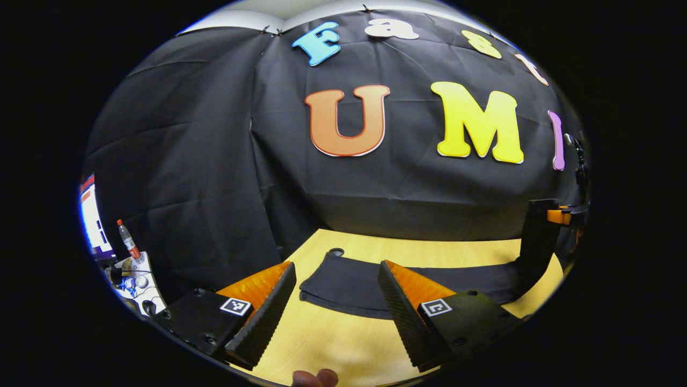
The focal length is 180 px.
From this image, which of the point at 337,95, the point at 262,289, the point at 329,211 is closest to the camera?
the point at 262,289

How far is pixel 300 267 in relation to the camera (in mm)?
459

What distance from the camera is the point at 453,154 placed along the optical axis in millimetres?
426

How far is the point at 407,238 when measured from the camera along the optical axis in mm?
589

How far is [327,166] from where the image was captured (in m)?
0.586

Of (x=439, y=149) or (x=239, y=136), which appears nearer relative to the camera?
(x=439, y=149)

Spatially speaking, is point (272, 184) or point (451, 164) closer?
point (451, 164)

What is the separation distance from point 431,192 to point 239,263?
87.4 cm

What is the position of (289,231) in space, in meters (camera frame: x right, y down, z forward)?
(-0.258, 0.191, 0.797)

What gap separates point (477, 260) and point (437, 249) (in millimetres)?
163

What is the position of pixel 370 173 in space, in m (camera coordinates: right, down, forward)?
(0.089, -0.086, 0.540)

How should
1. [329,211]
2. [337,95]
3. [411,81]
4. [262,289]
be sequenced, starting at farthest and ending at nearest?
[329,211], [337,95], [411,81], [262,289]

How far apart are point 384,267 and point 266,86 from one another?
796 mm

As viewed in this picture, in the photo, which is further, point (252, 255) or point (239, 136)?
point (252, 255)

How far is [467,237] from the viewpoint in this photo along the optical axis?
1.681 ft

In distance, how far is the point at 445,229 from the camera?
526 millimetres

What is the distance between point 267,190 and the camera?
70.0cm

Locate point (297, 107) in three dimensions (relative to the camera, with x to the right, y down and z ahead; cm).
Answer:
(-17.4, -39.2, 56.3)

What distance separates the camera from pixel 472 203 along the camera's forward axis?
17.87 inches

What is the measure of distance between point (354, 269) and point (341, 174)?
343 mm

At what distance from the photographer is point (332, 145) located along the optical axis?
0.558 metres

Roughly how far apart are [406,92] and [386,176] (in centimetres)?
32.2

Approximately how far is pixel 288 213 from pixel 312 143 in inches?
14.92
